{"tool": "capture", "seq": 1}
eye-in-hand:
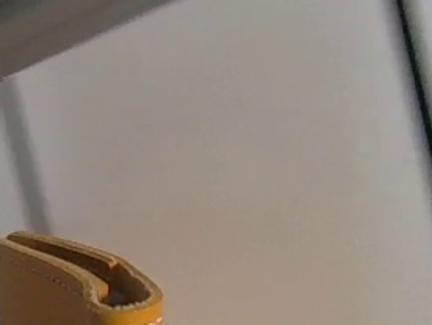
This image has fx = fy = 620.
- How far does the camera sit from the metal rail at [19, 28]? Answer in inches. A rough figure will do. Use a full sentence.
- The camera is separated from the metal rail at [19, 28] by 7 in.
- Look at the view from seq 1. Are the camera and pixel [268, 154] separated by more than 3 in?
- Yes
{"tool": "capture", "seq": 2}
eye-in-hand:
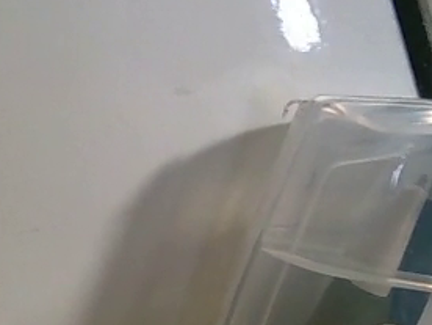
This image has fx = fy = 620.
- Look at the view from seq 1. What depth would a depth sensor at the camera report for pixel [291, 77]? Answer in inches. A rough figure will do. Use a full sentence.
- From where the picture was taken, pixel [291, 77] is about 5 in away.
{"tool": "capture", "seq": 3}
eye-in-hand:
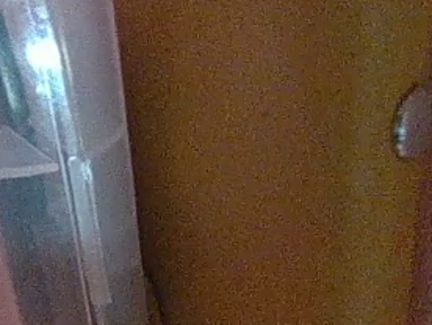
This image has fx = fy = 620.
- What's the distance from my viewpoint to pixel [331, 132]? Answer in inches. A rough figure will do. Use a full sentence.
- The image puts pixel [331, 132] at a depth of 3 in.
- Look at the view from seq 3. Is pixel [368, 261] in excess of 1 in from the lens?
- Yes
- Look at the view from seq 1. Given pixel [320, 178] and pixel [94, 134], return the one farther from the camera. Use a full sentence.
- Measured from the camera, the farther of pixel [320, 178] and pixel [94, 134] is pixel [94, 134].
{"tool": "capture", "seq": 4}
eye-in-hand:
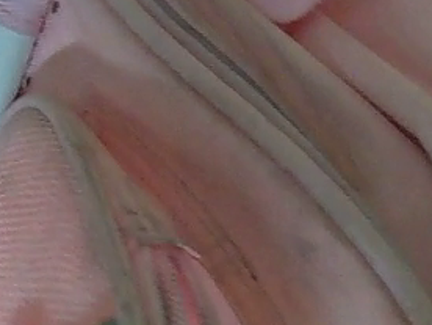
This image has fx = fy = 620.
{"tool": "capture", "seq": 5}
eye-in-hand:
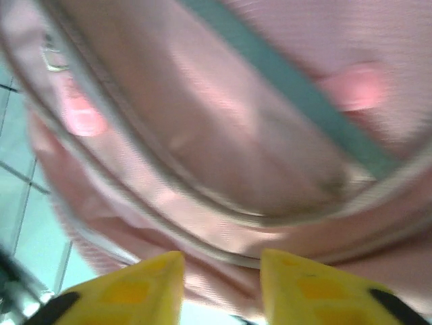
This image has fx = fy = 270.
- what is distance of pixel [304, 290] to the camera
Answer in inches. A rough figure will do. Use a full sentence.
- Pixel [304, 290] lies at roughly 3 in from the camera.
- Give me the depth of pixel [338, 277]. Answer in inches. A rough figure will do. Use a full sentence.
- The distance from the camera to pixel [338, 277] is 3 in.
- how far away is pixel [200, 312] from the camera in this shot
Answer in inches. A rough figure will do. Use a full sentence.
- The estimated depth of pixel [200, 312] from the camera is 8 in.
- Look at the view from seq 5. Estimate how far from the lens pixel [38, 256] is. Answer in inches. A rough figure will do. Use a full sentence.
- The image puts pixel [38, 256] at a depth of 12 in.
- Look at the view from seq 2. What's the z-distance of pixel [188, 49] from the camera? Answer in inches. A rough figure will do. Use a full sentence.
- Pixel [188, 49] appears at a camera distance of 4 in.
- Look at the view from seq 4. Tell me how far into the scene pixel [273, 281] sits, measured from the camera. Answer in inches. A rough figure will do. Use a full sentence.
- The camera sees pixel [273, 281] at a depth of 5 in.
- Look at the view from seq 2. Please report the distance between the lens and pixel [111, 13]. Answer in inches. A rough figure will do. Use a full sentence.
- The range from the camera to pixel [111, 13] is 3 in.
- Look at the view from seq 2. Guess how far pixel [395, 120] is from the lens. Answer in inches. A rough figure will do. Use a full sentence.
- The depth at pixel [395, 120] is 3 in.
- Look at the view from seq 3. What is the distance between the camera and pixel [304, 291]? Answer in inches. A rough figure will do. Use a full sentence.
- From the lens, pixel [304, 291] is about 3 in away.
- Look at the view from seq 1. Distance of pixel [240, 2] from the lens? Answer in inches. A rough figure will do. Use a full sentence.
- Pixel [240, 2] sits 5 in from the camera.
